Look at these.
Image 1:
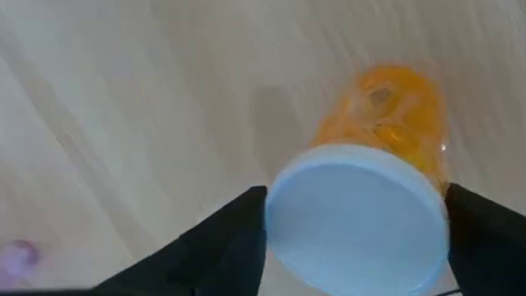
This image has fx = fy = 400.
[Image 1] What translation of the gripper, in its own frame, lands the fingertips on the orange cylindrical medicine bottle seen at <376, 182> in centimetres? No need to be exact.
right by 0, up by 2, back by 2
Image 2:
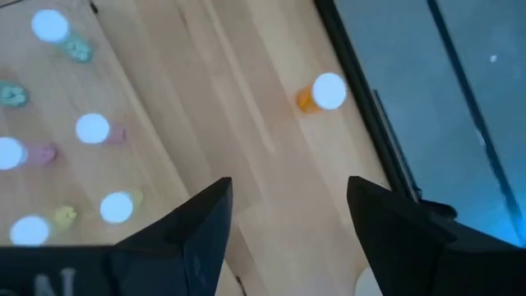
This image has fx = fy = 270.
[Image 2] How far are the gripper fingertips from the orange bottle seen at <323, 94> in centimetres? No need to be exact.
25
